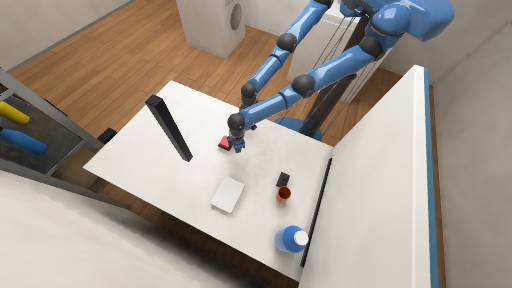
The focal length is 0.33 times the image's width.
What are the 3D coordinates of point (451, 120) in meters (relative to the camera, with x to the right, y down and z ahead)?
(2.440, -0.293, 2.284)

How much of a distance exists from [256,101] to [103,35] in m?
3.390

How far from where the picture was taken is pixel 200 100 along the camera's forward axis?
1168 mm

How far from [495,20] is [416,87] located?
3056mm

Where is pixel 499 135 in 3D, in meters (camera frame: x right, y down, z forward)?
(2.260, -0.079, 1.699)

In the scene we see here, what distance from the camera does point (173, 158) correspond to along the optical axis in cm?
96.6

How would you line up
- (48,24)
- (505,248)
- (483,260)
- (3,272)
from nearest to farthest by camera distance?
1. (3,272)
2. (505,248)
3. (483,260)
4. (48,24)

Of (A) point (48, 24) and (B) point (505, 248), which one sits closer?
(B) point (505, 248)

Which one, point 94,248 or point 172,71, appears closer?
point 94,248

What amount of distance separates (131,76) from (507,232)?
4065mm

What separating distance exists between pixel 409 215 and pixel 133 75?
309.8 cm

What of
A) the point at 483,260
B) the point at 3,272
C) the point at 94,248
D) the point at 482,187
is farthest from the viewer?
the point at 482,187

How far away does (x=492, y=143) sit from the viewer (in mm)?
1727

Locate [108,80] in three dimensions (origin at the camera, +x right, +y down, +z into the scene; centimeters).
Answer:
(-194.7, -83.8, 241.6)

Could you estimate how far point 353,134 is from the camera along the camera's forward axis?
0.850m

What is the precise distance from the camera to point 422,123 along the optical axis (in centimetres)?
46.3

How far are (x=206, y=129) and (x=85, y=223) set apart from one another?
0.642m

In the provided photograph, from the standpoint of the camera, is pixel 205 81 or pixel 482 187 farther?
pixel 205 81

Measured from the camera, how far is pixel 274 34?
320.0cm

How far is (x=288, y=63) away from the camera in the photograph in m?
2.879

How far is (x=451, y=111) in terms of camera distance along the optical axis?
2342 mm

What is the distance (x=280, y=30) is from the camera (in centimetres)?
310.3

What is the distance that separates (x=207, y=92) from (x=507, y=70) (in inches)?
129.27
